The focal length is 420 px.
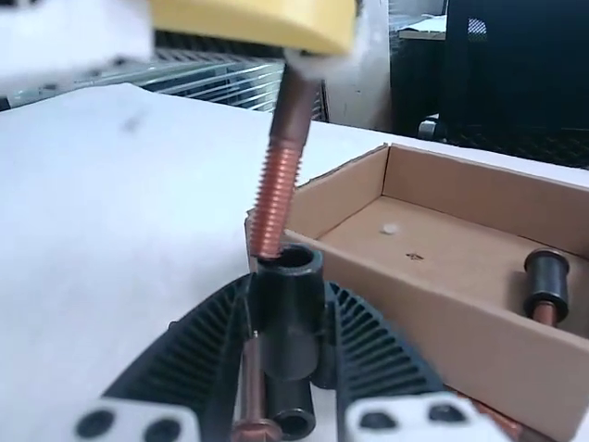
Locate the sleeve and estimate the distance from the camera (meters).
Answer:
(287, 314), 0.117 meters

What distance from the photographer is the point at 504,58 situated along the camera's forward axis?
0.62 metres

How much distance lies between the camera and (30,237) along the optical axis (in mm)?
294

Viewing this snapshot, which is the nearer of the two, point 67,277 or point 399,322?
point 399,322

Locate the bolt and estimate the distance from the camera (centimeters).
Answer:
(278, 175), 10.8 centimeters

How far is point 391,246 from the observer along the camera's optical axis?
26.2 centimetres

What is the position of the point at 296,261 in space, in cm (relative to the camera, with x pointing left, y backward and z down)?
(-0.1, -12.6, 1.2)

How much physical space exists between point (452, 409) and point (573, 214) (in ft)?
0.72

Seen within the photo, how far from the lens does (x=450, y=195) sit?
287mm

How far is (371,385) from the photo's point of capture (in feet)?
0.28

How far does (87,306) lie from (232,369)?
0.17 m

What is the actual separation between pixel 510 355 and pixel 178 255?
197mm

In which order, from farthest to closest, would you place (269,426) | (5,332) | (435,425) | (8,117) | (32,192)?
(8,117)
(32,192)
(5,332)
(269,426)
(435,425)

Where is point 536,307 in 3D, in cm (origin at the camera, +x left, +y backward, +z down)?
(-11.3, -19.3, 4.0)

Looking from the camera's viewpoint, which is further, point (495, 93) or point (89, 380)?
point (495, 93)

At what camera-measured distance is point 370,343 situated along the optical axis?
0.10 meters

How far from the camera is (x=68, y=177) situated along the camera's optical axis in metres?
0.38

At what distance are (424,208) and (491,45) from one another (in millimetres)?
462

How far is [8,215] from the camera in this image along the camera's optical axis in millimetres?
323
